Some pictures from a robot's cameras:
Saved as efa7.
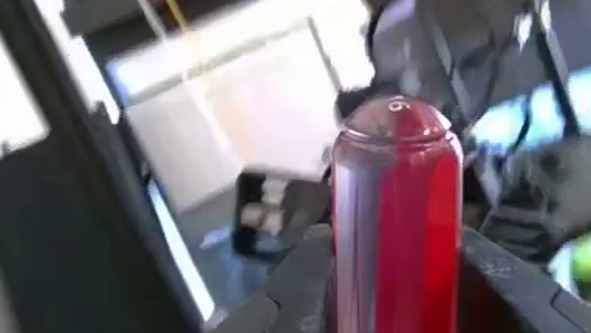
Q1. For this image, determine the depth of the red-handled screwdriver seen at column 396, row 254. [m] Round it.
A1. 0.1 meters

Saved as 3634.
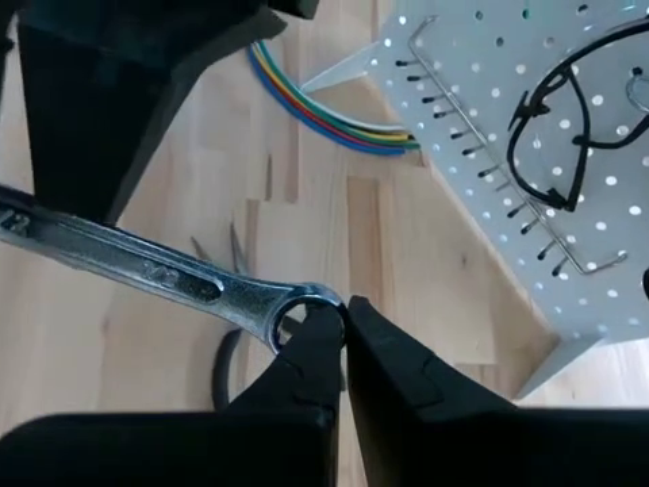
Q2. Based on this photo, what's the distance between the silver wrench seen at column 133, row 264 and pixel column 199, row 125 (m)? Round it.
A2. 0.3 meters

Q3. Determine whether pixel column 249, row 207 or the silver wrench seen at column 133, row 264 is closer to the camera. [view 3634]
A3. the silver wrench seen at column 133, row 264

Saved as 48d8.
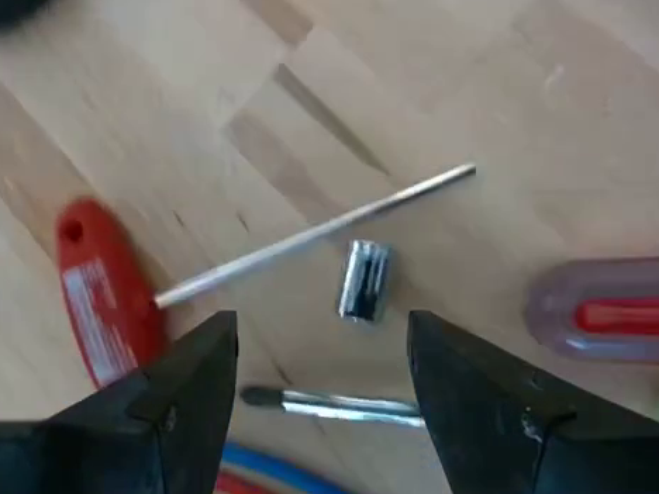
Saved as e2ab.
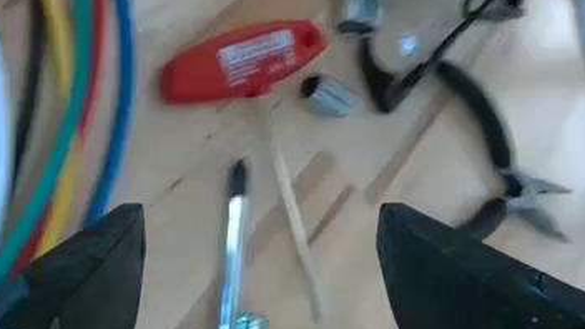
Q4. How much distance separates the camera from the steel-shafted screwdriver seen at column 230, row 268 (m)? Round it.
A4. 0.2 meters

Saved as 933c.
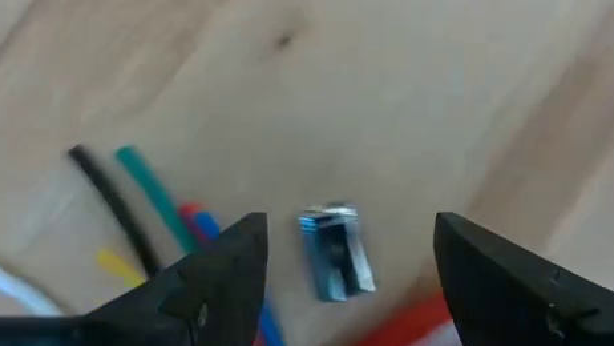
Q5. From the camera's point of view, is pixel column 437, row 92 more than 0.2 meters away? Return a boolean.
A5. false

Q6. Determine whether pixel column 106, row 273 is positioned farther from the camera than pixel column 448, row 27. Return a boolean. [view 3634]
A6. false

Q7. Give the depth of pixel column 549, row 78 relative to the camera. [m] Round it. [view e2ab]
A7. 0.4 meters

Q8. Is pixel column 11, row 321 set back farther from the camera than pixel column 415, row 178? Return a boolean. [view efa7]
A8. true

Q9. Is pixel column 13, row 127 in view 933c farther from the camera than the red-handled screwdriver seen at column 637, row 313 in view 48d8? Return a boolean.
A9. true

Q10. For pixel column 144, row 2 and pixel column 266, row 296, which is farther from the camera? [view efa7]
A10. pixel column 144, row 2

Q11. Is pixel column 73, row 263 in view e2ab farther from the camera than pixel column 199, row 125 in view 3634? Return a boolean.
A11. false

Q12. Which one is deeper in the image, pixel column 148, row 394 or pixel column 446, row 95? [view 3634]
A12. pixel column 446, row 95

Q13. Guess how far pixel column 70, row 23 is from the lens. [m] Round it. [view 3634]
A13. 0.1 meters

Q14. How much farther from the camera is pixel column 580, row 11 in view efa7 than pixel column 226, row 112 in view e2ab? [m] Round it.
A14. 2.8 meters

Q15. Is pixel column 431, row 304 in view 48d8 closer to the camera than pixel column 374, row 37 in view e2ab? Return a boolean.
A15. true

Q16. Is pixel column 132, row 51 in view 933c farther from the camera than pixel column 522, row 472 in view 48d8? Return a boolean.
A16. true

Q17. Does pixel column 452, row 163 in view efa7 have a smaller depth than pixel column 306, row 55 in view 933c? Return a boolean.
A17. true

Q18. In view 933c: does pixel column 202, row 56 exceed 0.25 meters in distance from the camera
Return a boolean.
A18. false

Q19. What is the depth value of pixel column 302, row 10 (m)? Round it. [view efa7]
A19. 3.1 meters

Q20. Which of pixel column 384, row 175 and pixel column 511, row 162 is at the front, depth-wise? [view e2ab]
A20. pixel column 384, row 175

